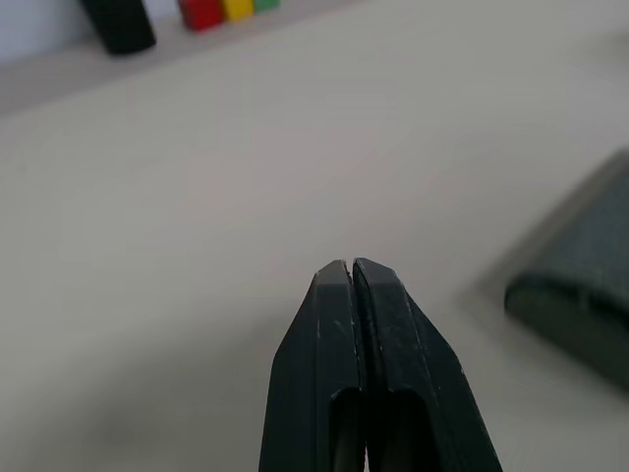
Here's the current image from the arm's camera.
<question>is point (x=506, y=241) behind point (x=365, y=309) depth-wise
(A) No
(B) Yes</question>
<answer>B</answer>
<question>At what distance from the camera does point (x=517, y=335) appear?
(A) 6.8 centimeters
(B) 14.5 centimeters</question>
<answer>B</answer>
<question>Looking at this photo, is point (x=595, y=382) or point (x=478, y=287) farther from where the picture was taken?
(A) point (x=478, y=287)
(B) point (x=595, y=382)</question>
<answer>A</answer>
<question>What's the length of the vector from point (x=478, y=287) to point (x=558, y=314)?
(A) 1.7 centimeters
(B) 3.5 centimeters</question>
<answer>B</answer>
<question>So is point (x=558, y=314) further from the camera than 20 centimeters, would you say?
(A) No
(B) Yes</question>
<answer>A</answer>
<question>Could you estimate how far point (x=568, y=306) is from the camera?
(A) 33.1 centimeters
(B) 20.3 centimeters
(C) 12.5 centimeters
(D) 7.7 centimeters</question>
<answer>C</answer>
